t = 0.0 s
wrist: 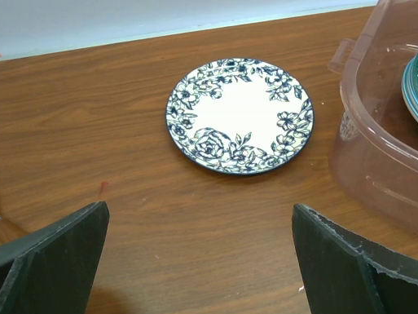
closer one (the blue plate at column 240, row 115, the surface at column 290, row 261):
the surface at column 290, row 261
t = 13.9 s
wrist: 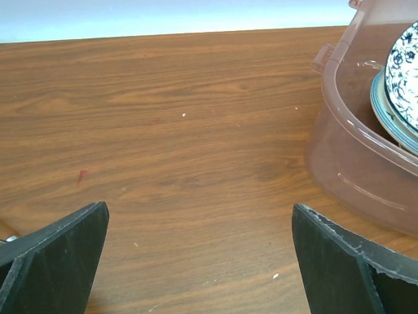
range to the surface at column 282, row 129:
0.506 m
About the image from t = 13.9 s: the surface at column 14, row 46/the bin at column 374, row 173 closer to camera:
the bin at column 374, row 173
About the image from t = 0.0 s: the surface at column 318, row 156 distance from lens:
0.448 m
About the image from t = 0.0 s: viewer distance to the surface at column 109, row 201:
0.424 m
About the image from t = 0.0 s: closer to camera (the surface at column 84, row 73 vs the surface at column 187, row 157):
the surface at column 187, row 157
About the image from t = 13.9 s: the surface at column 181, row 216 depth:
0.411 m
